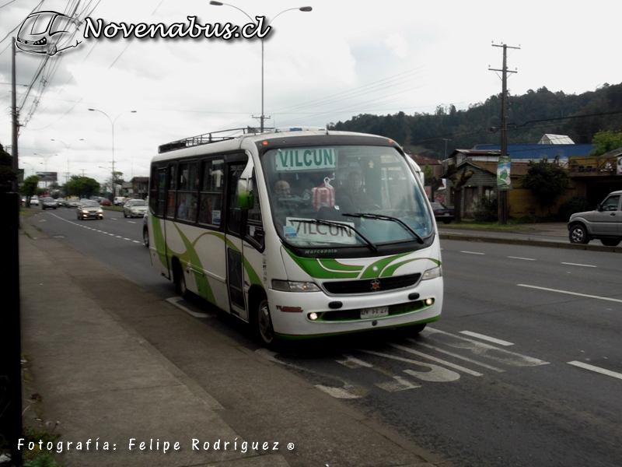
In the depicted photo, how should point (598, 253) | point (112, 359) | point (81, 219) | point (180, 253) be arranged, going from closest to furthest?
point (112, 359) → point (180, 253) → point (598, 253) → point (81, 219)

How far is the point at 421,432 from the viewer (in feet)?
16.3

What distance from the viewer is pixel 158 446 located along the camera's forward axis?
4449 mm

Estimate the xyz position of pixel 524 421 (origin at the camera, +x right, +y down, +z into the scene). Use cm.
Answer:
(171, 150, 512)

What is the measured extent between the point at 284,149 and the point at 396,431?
375 centimetres

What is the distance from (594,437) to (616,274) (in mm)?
9742

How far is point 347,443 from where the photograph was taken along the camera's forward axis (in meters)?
4.63

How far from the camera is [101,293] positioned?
12031 millimetres

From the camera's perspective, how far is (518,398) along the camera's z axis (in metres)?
5.67

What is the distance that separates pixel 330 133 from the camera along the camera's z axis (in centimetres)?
806

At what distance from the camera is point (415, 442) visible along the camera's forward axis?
4.76m

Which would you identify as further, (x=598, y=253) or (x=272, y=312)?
(x=598, y=253)

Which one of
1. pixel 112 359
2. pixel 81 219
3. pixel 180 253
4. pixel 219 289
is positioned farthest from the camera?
pixel 81 219

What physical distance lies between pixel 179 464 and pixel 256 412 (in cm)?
129

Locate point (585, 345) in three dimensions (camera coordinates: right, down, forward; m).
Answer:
(3.20, 1.30, 7.45)

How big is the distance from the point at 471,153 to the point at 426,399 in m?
56.1

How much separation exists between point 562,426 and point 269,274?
11.0 ft

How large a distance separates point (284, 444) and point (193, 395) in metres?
1.23

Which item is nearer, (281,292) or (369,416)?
(369,416)

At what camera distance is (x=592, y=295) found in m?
10.8

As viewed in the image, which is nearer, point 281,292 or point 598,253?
point 281,292

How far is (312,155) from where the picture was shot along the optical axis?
755 cm

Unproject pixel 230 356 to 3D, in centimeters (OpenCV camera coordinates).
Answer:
(-93, 142, 736)
